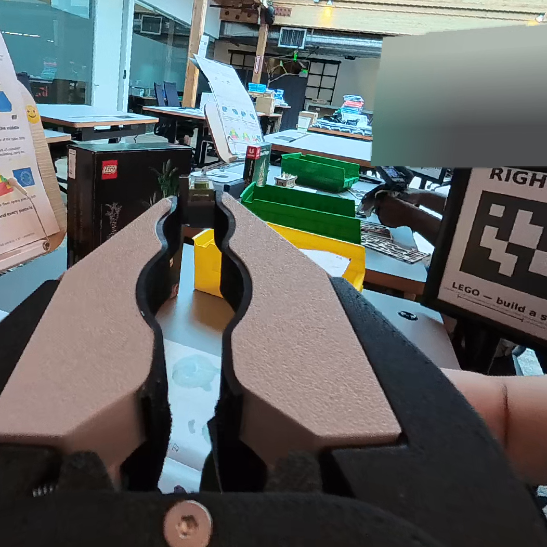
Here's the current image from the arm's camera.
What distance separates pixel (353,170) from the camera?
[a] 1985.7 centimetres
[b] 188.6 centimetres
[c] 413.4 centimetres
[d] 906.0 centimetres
[b] 188.6 centimetres
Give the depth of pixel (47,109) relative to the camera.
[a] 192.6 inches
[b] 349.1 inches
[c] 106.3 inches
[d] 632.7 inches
[c] 106.3 inches
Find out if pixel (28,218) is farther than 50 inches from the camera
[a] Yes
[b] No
[b] No
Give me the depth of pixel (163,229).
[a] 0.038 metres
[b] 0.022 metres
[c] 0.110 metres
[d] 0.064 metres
[c] 0.110 metres
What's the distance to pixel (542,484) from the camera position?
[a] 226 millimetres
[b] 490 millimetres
[b] 490 millimetres
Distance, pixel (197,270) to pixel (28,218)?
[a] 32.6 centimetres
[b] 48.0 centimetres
[a] 32.6 centimetres
